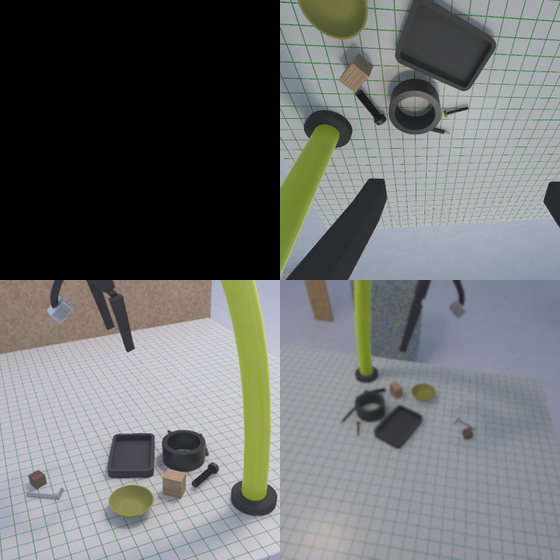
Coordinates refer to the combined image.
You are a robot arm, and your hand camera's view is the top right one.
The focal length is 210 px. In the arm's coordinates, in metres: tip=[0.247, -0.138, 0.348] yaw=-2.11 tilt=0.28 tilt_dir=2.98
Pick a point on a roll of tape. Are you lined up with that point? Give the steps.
Roll of tape: at (410, 121)
Going straight down, the gripper lands at: (433, 39)
Offset right in the picture ≈ -0.050 m
Offset up in the picture ≈ -0.156 m
Picture right, in the arm's axes = (cos(yaw), sin(yaw)) = (cos(-2.11), sin(-2.11)) = (-0.513, -0.858)
Picture up, in the arm's axes = (-sin(yaw), cos(yaw)) = (0.858, -0.513)
Move = offset right × picture right + offset up × picture up = -0.050 × (-0.513, -0.858) + (-0.156) × (0.858, -0.513) = (-0.108, 0.123) m
New position = tip + move = (0.247, -0.138) + (-0.108, 0.123) = (0.139, -0.015) m
Distance to move = √((-0.108)² + 0.123²) = 0.164 m
Lined up (within 0.02 m)? 0.164 ≥ 0.02, so no
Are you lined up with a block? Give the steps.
Block: at (356, 73)
Going straight down, the gripper lands at: (433, 39)
Offset right in the picture ≈ -0.126 m
Offset up in the picture ≈ -0.037 m
Picture right, in the arm's axes = (cos(yaw), sin(yaw)) = (cos(-2.11), sin(-2.11)) = (-0.513, -0.858)
Picture up, in the arm's axes = (-sin(yaw), cos(yaw)) = (0.858, -0.513)
Move = offset right × picture right + offset up × picture up = -0.126 × (-0.513, -0.858) + (-0.037) × (0.858, -0.513) = (0.033, 0.127) m
New position = tip + move = (0.247, -0.138) + (0.033, 0.127) = (0.280, -0.011) m
Distance to move = √(0.033² + 0.127²) = 0.131 m
Lined up (within 0.02 m)? 0.131 ≥ 0.02, so no
